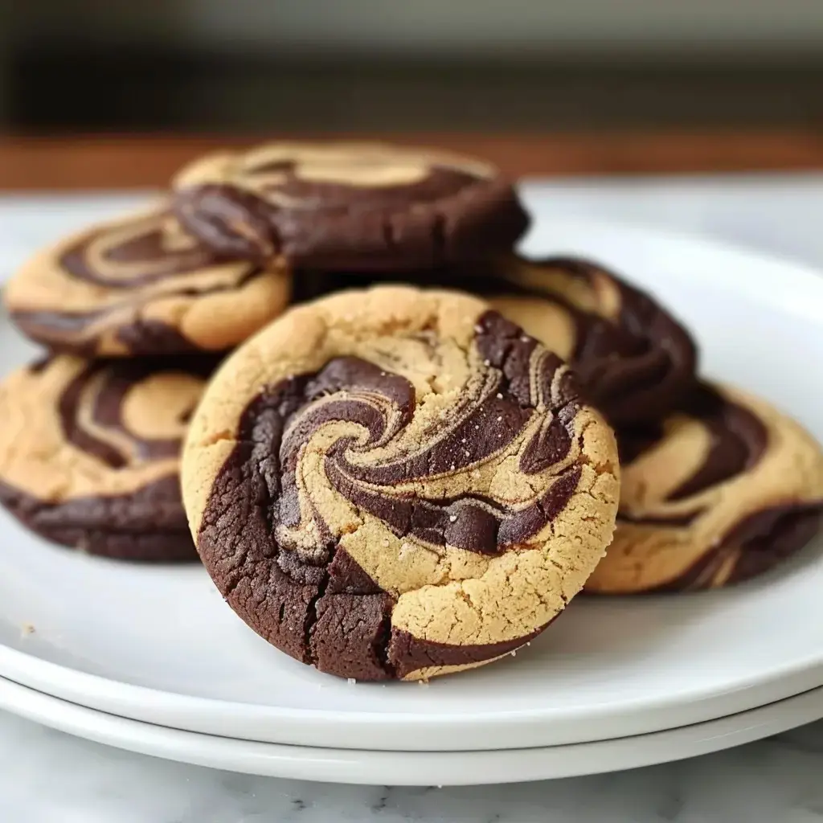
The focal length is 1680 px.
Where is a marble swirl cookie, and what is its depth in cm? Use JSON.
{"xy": [397, 485], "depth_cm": 30.6}
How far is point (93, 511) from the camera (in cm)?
34.1
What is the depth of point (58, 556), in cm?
34.1
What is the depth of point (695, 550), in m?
0.327
